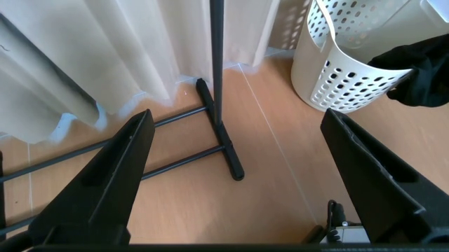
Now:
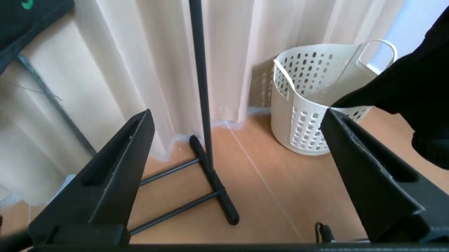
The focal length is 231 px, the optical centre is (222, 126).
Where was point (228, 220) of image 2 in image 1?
[232, 176]
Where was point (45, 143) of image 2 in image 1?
[28, 82]
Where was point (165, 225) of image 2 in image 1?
[167, 174]
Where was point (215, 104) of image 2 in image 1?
[229, 43]
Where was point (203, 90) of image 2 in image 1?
[216, 38]
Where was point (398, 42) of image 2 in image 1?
out of view
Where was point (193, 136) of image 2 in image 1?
[200, 79]
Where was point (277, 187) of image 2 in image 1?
[288, 145]
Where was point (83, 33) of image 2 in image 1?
out of view
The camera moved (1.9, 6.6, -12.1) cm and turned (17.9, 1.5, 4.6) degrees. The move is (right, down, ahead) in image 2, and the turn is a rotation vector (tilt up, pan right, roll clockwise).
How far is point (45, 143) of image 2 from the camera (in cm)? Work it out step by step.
In image 1: (28, 82)
Lens distortion: small
Without the rotation = (28, 82) rotated by (-17.9, -1.5, -4.6) degrees = (17, 171)
Parallax in x = 17 - 45 = -28 px
Pixels from centre = 17 - 222 = -205 px
Depth = (focal length × move right - pixels from centre × move ahead) / parallax = (231 × 1.9 - (-205) × (-12.1)) / (-28) = (438.9 - 2480.5) / (-28) = -2041.6 / (-28) = 72.9 cm
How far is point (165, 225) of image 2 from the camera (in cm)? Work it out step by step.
In image 1: (167, 174)
Lens distortion: small
Without the rotation = (167, 174) rotated by (-17.9, -1.5, -4.6) degrees = (161, 263)
Parallax in y = 263 - 225 = 38 px
Pixels from centre = 263 - 126 = 137 px
Depth = (focal length × move down - pixels from centre × move ahead) / parallax = (231 × 6.6 - 137 × (-12.1)) / 38 = (1524.6 - (-1657.7)) / 38 = 3182.3 / 38 = 83.7 cm
